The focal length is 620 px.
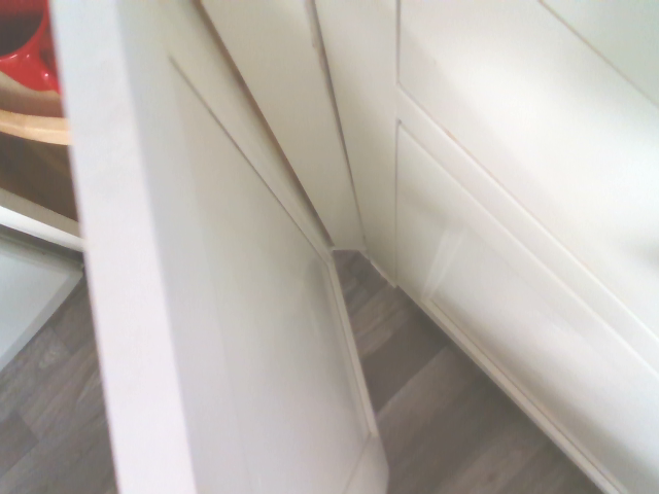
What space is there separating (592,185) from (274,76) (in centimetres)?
21.7

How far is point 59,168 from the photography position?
0.89m

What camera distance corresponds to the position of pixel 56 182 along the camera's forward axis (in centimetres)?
89.5

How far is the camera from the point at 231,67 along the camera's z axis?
377 millimetres

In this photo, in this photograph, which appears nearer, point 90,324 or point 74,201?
point 74,201

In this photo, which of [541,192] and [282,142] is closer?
[541,192]

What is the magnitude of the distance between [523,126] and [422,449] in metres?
0.78

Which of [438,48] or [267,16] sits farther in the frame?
[267,16]

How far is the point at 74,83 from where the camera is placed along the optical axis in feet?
0.58

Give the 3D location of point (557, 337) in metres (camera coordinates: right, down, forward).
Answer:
(0.146, 0.061, 0.404)

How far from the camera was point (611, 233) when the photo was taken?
0.22 meters

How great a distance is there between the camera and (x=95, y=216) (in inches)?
6.71

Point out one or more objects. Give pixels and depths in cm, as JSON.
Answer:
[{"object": "floor", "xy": [443, 413], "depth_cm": 91.6}]

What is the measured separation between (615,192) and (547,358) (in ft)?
1.04

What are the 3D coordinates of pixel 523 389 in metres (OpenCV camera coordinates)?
(0.228, 0.176, 0.747)

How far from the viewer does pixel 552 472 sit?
88.4 cm

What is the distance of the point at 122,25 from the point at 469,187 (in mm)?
186

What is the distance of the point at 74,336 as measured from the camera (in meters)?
1.00
